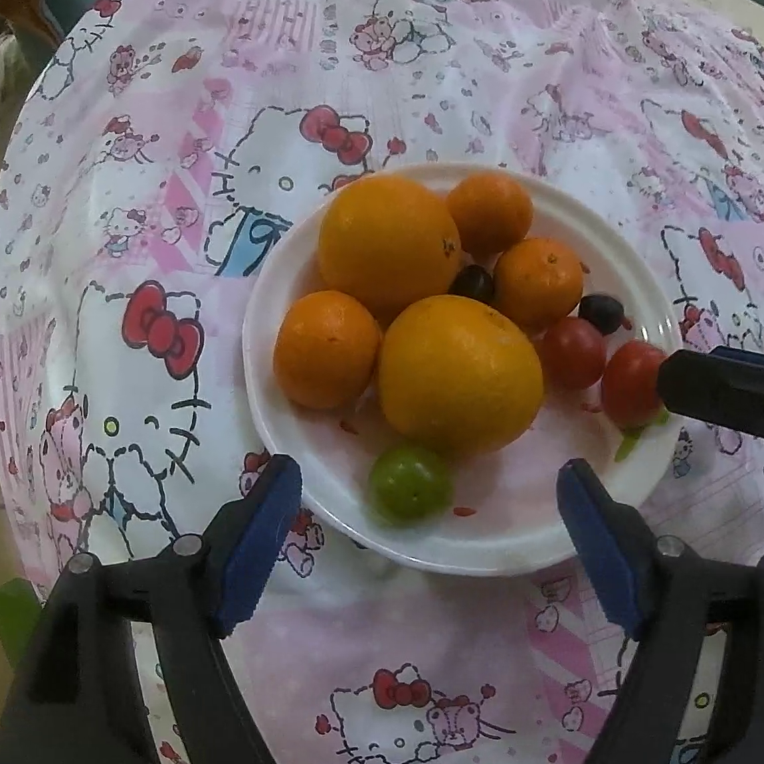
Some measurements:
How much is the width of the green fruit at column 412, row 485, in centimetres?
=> Looks like 3 centimetres.
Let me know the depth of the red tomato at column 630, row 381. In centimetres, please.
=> I'd say 16 centimetres.
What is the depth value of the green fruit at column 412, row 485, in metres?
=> It's roughly 0.13 metres from the lens.
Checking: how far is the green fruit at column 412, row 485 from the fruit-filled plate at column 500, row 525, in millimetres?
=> They're about 42 millimetres apart.
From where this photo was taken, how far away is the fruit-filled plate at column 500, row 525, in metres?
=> The fruit-filled plate at column 500, row 525 sits about 0.14 metres away.
